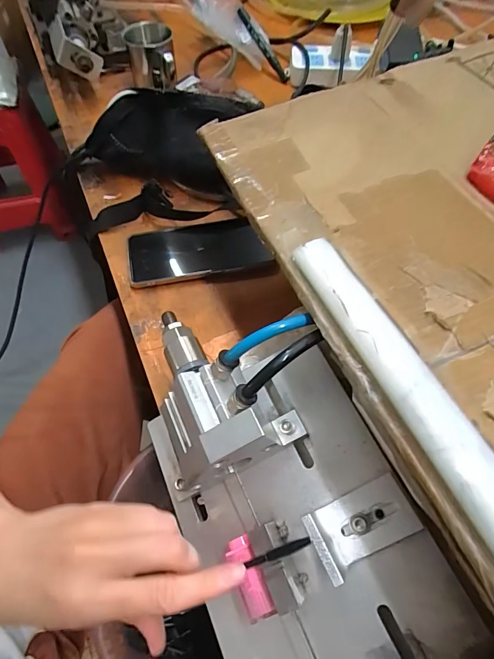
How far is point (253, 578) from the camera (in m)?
0.24
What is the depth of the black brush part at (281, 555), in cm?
20.3
